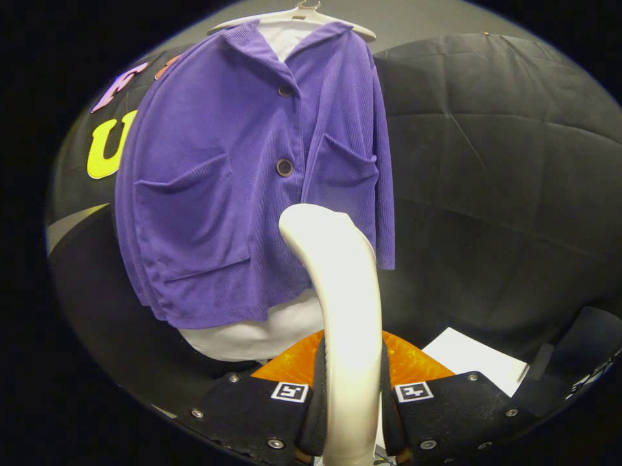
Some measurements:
The white sheet @ (476, 362) is more remote from the camera than point (291, 103) by 0.14 m.
The purple corduroy jacket @ (242, 188) is more remote from the camera than the white garment steamer @ (343, 303) by 0.12 m.
Point (458, 311) is more remote from the camera than point (266, 207) by 0.32 m.
Point (329, 156) is more remote from the camera than point (339, 306) by 0.13 m.
The distance between the lens and point (525, 242) is 0.35 m.
The vector from the purple corduroy jacket @ (242, 188) to the white garment steamer @ (343, 303) has a length of 0.18 m.
